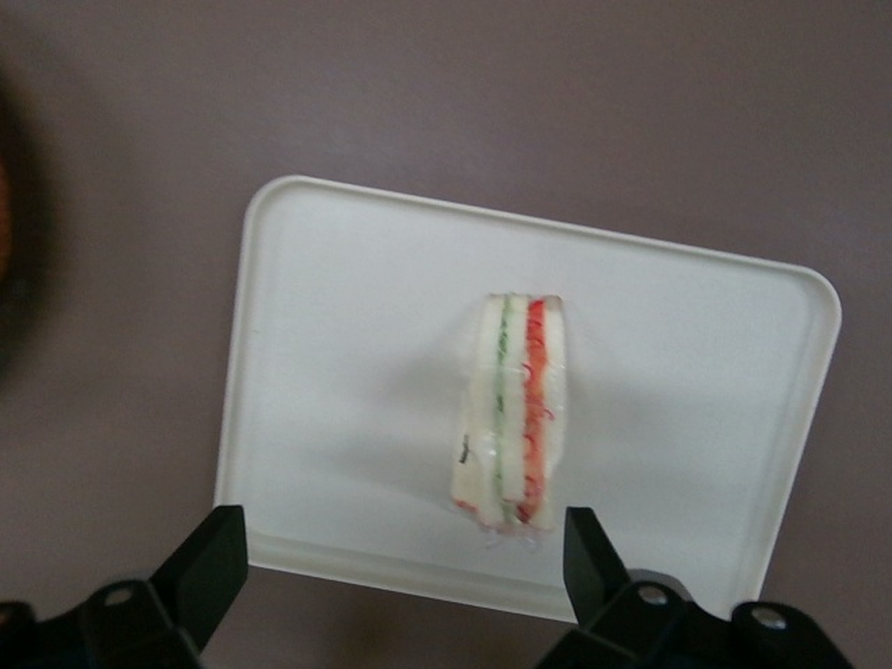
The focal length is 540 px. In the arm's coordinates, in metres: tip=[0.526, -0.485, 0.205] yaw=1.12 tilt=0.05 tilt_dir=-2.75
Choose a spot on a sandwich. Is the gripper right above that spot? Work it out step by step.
Sandwich: at (516, 420)
Where the gripper would land: (441, 382)
Gap right in the image ~ 0.044 m
Gap up in the image ~ -0.008 m
Image right, in the arm's axes = (cos(yaw), sin(yaw)) = (cos(1.12), sin(1.12)) = (0.436, 0.900)
Image up, in the arm's axes = (-sin(yaw), cos(yaw)) = (-0.900, 0.436)
Move = gap right * image right + gap up * image up = 0.044 * (0.436, 0.900) + (-0.008) * (-0.900, 0.436) = (0.026, 0.036) m
Goal = tip + move = (0.526, -0.485) + (0.026, 0.036) = (0.552, -0.449) m
Length of the move = sqrt(0.026**2 + 0.036**2) = 0.044 m
Lined up (within 0.02 m)? 0.044 >= 0.02, so no
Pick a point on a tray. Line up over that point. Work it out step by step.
Tray: at (349, 349)
Where the gripper would land: (441, 382)
Gap right in the image ~ -0.060 m
Gap up in the image ~ 0.023 m
Image right, in the arm's axes = (cos(yaw), sin(yaw)) = (cos(1.12), sin(1.12)) = (0.436, 0.900)
Image up, in the arm's axes = (-sin(yaw), cos(yaw)) = (-0.900, 0.436)
Move = gap right * image right + gap up * image up = -0.060 * (0.436, 0.900) + 0.023 * (-0.900, 0.436) = (-0.047, -0.044) m
Goal = tip + move = (0.526, -0.485) + (-0.047, -0.044) = (0.479, -0.529) m
Length of the move = sqrt((-0.047)**2 + (-0.044)**2) = 0.064 m
Already lined up (within 0.02 m)? 0.064 >= 0.02, so no
